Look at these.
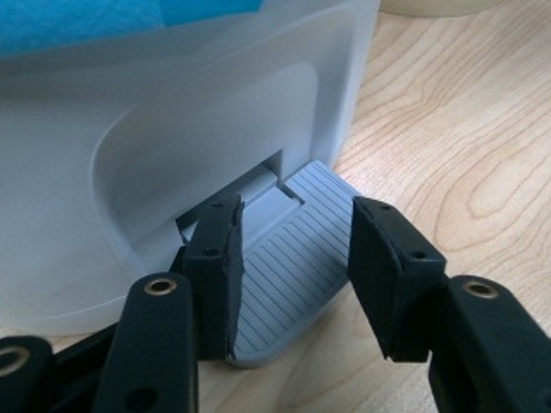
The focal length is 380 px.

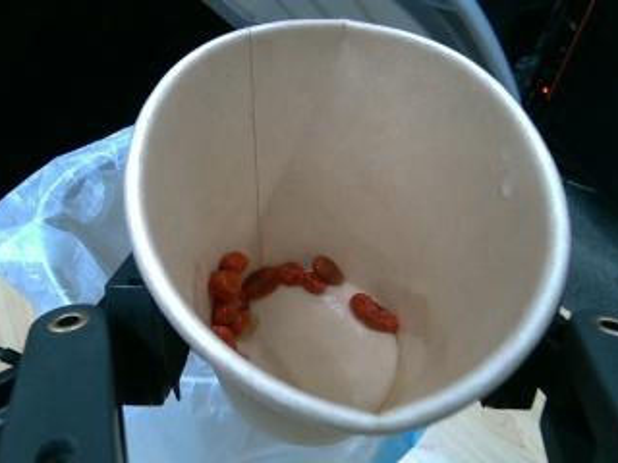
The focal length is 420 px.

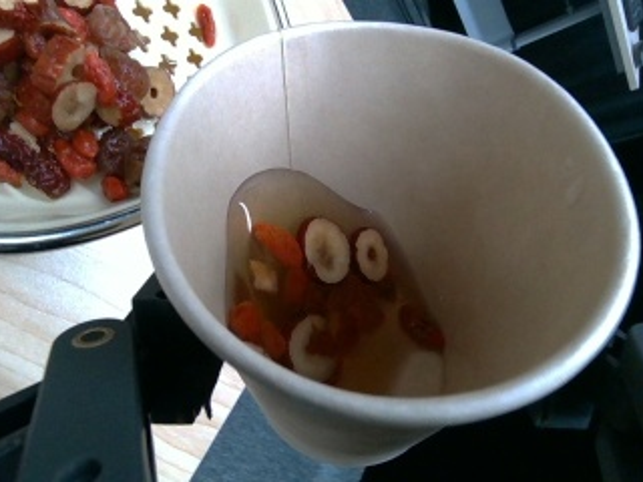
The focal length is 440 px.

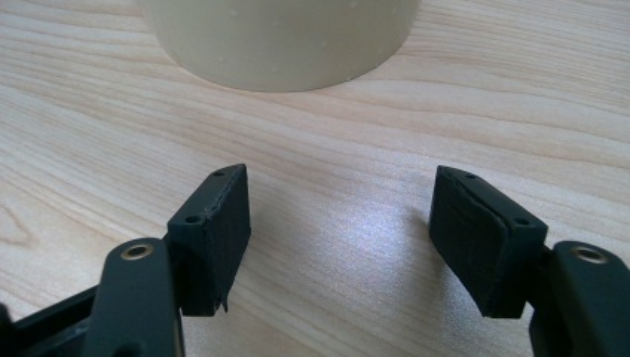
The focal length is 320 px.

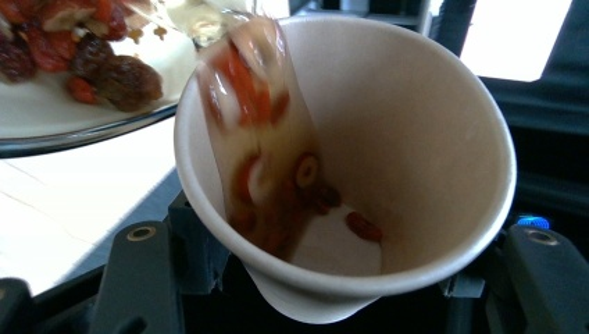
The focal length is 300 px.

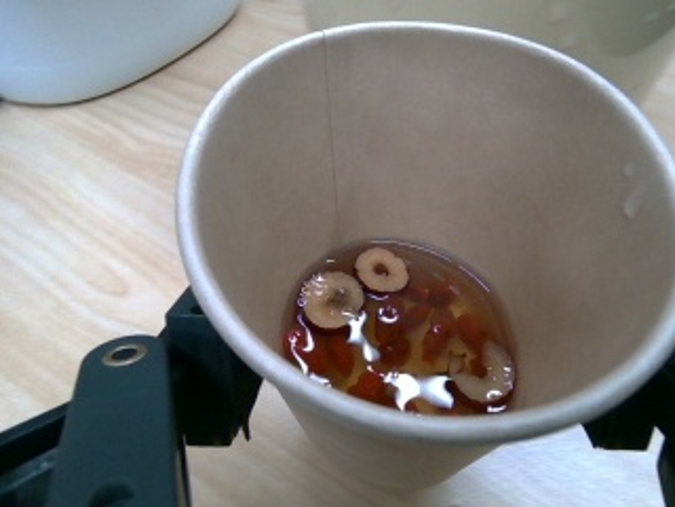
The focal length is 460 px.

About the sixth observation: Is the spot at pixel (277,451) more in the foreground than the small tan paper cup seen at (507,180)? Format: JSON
{"value": false}

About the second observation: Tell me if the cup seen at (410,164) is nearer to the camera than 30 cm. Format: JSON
{"value": true}

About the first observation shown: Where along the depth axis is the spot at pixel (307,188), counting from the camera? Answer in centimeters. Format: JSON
{"value_cm": 12.0}

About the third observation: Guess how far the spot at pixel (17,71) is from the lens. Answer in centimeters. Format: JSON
{"value_cm": 11.1}

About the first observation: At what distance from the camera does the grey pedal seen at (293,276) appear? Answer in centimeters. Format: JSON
{"value_cm": 10.5}

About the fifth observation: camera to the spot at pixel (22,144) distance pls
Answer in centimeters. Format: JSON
{"value_cm": 7.3}

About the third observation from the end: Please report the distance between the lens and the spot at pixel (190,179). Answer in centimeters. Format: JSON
{"value_cm": 11.5}

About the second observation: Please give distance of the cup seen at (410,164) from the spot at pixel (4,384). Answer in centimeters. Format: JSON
{"value_cm": 9.4}

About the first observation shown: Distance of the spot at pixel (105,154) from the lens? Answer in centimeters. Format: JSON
{"value_cm": 6.3}

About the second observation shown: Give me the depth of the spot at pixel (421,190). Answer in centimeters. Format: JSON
{"value_cm": 10.4}

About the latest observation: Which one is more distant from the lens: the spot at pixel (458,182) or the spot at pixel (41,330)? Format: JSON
{"value": "spot at pixel (41,330)"}

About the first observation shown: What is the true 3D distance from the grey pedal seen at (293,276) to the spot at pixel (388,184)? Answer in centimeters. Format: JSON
{"value_cm": 6.7}

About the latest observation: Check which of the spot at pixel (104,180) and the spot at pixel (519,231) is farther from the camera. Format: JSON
{"value": "spot at pixel (104,180)"}

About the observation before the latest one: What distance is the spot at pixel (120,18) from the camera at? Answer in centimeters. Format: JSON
{"value_cm": 9.4}

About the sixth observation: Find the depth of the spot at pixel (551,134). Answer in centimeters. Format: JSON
{"value_cm": 8.7}

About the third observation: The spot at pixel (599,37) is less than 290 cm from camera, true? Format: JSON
{"value": true}

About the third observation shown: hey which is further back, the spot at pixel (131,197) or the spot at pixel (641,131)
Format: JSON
{"value": "spot at pixel (641,131)"}

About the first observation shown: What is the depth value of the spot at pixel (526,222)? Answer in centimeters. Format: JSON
{"value_cm": 14.0}

